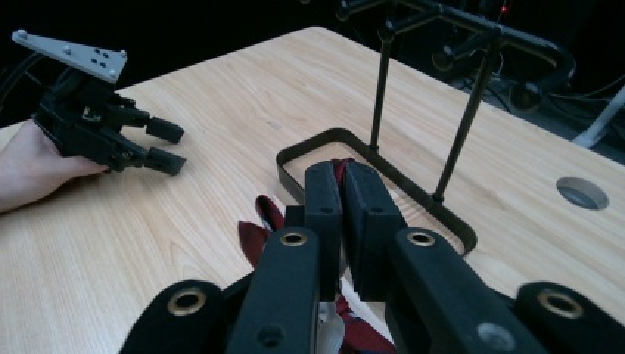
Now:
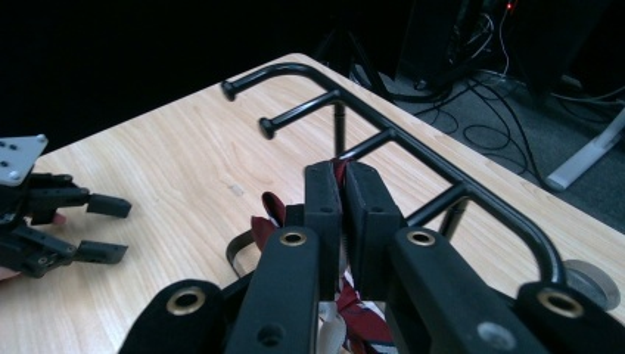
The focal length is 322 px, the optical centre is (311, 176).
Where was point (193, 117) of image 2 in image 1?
[228, 72]
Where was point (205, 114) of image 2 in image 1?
[239, 70]
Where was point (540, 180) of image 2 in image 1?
hidden
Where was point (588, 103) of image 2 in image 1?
[577, 101]
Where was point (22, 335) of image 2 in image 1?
[101, 223]
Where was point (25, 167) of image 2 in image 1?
[118, 70]
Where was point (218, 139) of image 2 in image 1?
[253, 88]
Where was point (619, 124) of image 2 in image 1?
[606, 117]
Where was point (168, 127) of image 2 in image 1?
[206, 79]
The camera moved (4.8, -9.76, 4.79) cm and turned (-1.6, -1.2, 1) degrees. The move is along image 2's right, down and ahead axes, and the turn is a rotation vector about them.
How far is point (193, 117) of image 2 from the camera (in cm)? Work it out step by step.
In image 1: (228, 72)
Lens distortion: small
Without the rotation = (228, 72) rotated by (1.6, 1.2, -1) degrees = (233, 64)
Disparity in y = 64 − 117 = -53 px
Pixels from centre = 64 − 176 = -112 px
Depth = (focal length × move down − pixels from centre × move ahead) / disparity = (322 × (-9.76) − (-112) × 4.79) / (-53) = (-3142.72 − (-536.48)) / (-53) = -2606.24 / (-53) = 49.2 cm
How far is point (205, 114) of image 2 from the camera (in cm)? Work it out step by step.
In image 1: (239, 70)
Lens distortion: small
Without the rotation = (239, 70) rotated by (1.6, 1.2, -1) degrees = (243, 62)
Disparity in y = 62 − 114 = -52 px
Pixels from centre = 62 − 176 = -114 px
Depth = (focal length × move down − pixels from centre × move ahead) / disparity = (322 × (-9.76) − (-114) × 4.79) / (-52) = (-3142.72 − (-546.06)) / (-52) = -2596.66 / (-52) = 49.9 cm
